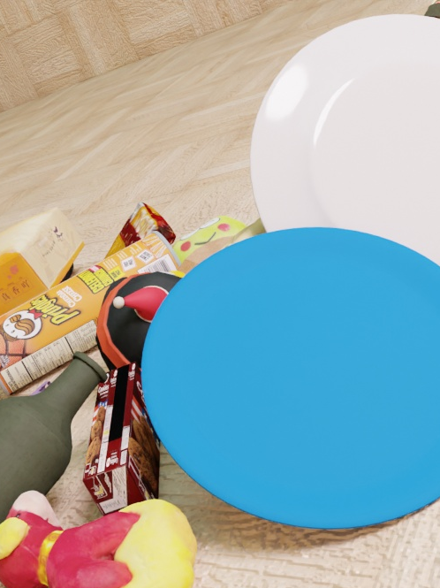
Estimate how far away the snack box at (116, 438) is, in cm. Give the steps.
Edges: (120, 367), (120, 509)
Actual span ~ 10.5 cm
Apparent span = 509 - 367 = 142 px
Focal length ~ 810 px
Depth = focal length * actual span / apparent span = 810 * 10.5 / 142 = 59.9 cm
